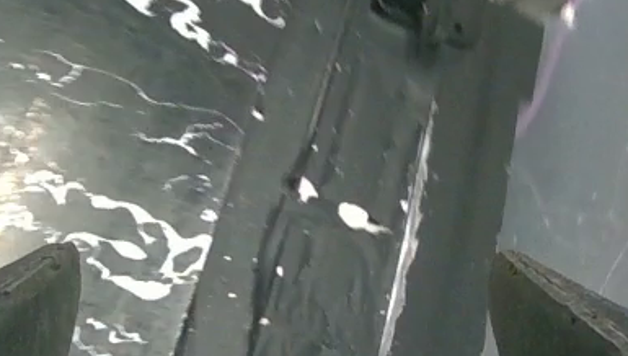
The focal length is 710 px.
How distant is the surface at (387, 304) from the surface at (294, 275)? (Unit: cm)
5.1
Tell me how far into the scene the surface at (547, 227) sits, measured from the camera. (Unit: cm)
41.4
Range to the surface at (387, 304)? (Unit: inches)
14.3
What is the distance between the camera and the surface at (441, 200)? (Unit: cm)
39.6
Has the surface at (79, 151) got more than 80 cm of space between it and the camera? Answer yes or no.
no
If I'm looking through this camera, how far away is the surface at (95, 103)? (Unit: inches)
13.6
